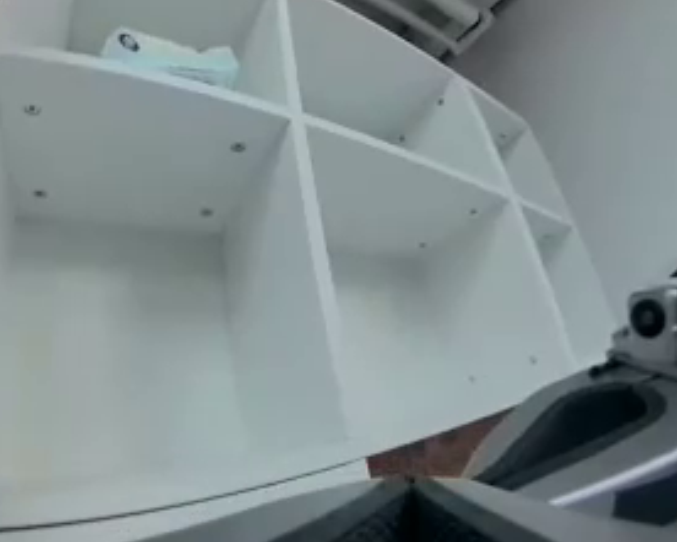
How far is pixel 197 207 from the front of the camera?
18.61 inches

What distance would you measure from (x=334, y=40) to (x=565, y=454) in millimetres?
695

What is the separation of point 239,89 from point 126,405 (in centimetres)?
46.7

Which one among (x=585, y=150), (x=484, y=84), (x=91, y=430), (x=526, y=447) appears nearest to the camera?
(x=526, y=447)

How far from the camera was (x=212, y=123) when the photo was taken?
1.170 ft

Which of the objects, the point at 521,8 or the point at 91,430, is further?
the point at 521,8

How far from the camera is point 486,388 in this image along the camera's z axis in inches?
23.40

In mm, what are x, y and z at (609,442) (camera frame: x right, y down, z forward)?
(88, 57, 95)

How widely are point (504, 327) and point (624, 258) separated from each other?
0.645 meters

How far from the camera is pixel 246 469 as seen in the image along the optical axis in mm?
211

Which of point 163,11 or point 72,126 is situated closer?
point 72,126

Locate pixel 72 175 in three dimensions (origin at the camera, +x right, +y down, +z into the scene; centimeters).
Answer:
(-29.2, -10.6, 37.2)

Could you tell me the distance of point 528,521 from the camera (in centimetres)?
6.4

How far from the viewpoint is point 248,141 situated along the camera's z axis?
38.7 centimetres

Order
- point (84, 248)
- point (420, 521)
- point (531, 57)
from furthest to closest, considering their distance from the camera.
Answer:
point (531, 57), point (84, 248), point (420, 521)

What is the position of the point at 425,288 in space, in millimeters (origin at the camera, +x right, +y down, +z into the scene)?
(174, 34, 730)

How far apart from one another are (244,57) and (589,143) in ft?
3.426

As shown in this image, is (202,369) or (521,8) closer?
(202,369)

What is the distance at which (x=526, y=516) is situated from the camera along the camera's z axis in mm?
67

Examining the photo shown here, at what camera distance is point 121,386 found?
0.398 m

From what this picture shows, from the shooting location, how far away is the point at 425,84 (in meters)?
0.721

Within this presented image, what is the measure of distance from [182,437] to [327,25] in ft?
2.137

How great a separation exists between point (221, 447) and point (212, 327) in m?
0.152
